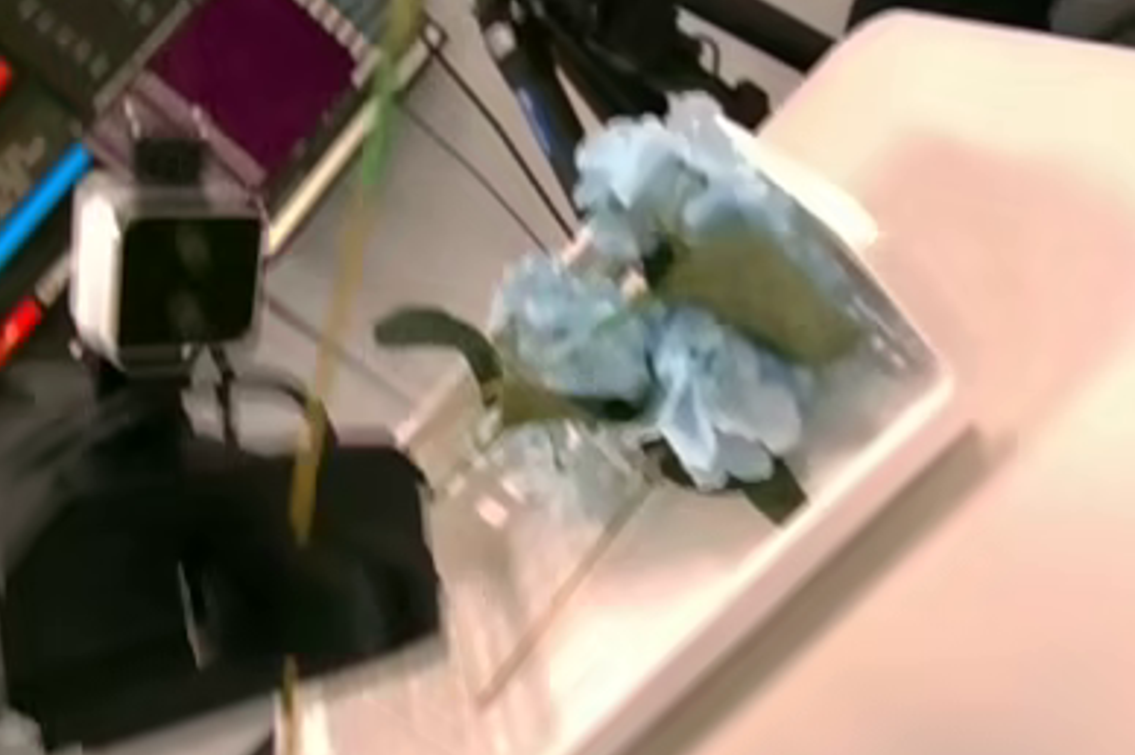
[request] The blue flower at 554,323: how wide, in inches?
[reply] 2.5
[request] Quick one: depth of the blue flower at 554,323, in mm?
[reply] 619
